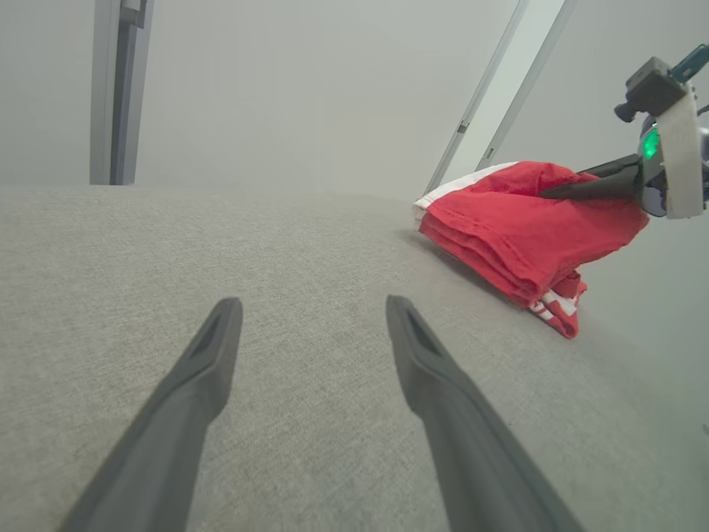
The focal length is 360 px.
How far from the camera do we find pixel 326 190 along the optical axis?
92.9 cm

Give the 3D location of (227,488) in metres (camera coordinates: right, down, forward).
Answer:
(-0.041, 0.072, 0.111)

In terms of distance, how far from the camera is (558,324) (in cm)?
34.3

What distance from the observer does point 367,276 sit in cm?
28.1

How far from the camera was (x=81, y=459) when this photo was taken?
0.10 metres

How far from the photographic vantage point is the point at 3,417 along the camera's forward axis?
0.322 feet

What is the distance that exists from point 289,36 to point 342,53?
0.437ft

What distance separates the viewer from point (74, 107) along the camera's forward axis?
1.495 feet

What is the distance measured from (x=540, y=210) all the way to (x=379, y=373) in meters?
0.27

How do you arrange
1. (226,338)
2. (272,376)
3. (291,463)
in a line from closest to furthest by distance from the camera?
(226,338) → (291,463) → (272,376)

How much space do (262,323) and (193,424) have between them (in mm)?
121

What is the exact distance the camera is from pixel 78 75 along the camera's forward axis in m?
0.44

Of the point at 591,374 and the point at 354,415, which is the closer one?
the point at 354,415

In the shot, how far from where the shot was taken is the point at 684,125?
29.9cm

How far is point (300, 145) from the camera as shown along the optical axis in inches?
31.16

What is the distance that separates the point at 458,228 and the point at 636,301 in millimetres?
854

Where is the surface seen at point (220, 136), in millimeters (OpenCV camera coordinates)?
(-246, -237, 650)

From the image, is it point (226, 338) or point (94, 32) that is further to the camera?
point (94, 32)

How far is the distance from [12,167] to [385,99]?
2.462 feet

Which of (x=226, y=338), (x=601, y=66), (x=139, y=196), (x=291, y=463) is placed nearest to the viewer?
(x=226, y=338)

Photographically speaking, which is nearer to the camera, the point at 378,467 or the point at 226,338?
the point at 226,338

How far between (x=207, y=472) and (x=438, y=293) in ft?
0.75

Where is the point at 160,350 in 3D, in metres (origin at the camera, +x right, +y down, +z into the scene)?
(-0.083, 0.036, 0.145)
